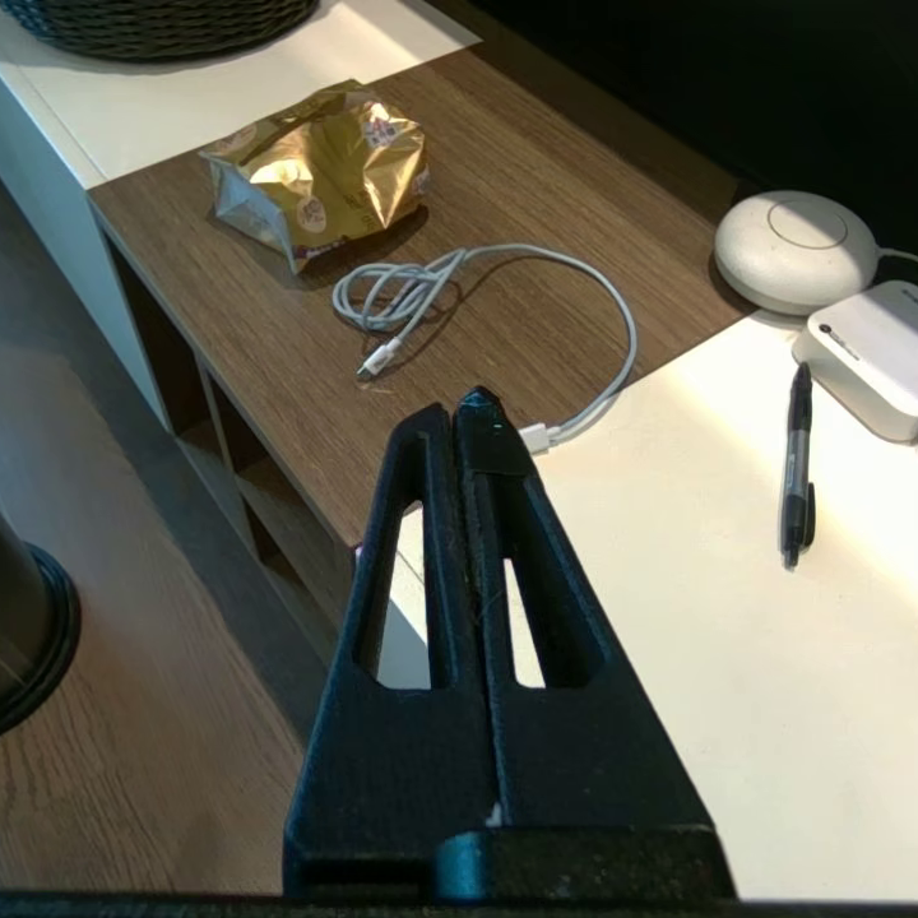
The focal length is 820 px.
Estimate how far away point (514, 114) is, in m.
0.670
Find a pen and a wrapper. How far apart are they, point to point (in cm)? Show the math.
Pen: pixel (794, 492), depth ≈ 44.8 cm
Wrapper: pixel (318, 170), depth ≈ 53.5 cm
Difference across the image ≈ 34.0 cm
Depth difference = 53.5 − 44.8 = 8.7 cm
Total distance = √(difference across the image² + depth difference²) = √(34.0² + 8.7²) = 35.1 cm
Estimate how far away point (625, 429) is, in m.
0.485
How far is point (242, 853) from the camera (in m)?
0.724
